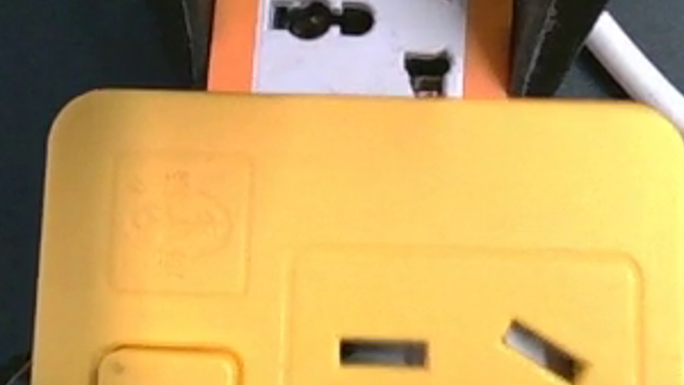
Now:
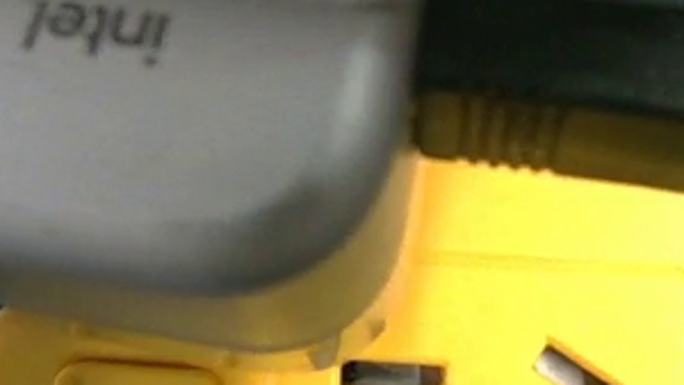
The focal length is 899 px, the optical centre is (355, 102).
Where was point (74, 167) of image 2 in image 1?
out of view
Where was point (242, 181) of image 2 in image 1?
out of view
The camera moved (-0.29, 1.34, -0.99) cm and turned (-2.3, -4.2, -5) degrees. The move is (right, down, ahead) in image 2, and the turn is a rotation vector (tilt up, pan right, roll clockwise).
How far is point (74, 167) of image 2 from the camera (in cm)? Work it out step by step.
Match in image 1: out of view, so can't triangulate
Estimated depth ≈ 3.5 cm
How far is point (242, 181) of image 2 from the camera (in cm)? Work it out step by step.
Match in image 1: out of view, so can't triangulate
Estimated depth ≈ 3.4 cm
